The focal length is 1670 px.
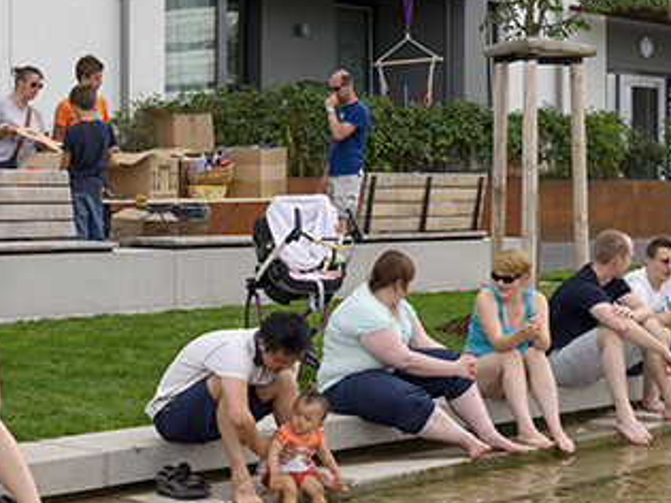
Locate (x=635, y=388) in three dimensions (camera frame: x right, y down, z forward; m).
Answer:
(1.92, 0.88, 10.59)

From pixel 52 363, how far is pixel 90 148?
3.36 meters

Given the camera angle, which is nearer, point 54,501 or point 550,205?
point 54,501

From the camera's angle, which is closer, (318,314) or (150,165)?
(318,314)

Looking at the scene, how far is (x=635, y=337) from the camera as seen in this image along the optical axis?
32.1 feet

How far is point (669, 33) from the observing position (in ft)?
104

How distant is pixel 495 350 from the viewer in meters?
9.51

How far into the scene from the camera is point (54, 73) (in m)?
20.7

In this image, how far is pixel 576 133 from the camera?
517 inches

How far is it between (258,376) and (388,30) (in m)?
19.7

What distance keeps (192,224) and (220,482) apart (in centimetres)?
941

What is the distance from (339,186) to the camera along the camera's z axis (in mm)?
14937

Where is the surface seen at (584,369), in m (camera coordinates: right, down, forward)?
(1.51, 0.72, 10.05)

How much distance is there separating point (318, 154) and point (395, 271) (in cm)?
1305

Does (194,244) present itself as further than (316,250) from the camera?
Yes

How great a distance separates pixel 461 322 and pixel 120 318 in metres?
2.59

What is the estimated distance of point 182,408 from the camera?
7.80m

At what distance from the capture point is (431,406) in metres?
8.71

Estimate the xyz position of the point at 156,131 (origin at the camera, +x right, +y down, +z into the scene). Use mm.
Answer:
(-2125, -1433, 20031)

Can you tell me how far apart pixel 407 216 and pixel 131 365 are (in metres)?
5.24

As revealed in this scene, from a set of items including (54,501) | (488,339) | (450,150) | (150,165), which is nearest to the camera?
(54,501)

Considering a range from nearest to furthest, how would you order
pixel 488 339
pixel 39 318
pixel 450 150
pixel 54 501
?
1. pixel 54 501
2. pixel 488 339
3. pixel 39 318
4. pixel 450 150

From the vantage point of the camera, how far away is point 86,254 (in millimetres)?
12874
